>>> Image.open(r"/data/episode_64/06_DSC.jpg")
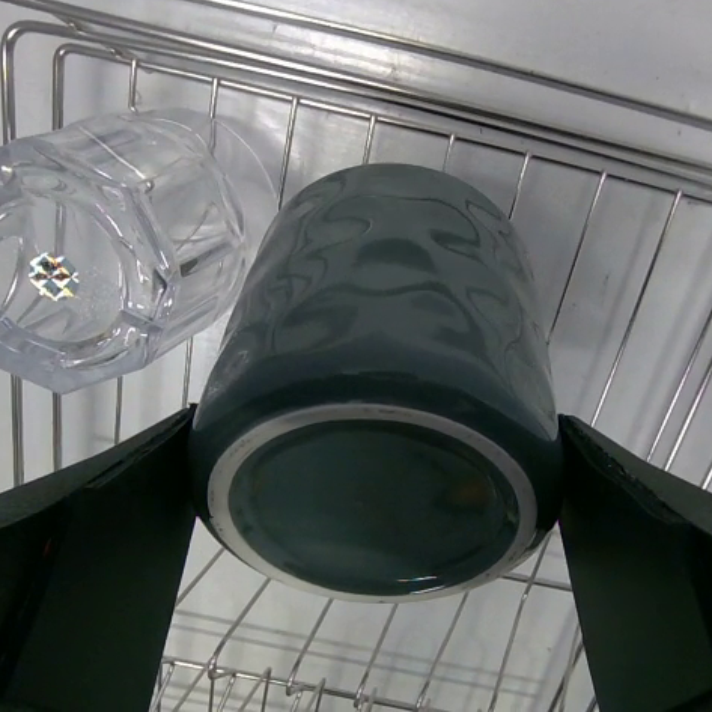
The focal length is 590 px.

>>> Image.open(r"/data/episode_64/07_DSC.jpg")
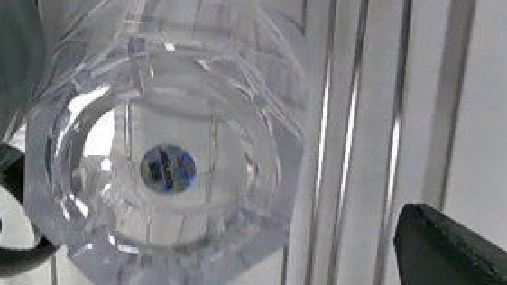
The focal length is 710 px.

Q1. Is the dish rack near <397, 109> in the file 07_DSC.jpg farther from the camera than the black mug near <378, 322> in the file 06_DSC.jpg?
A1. yes

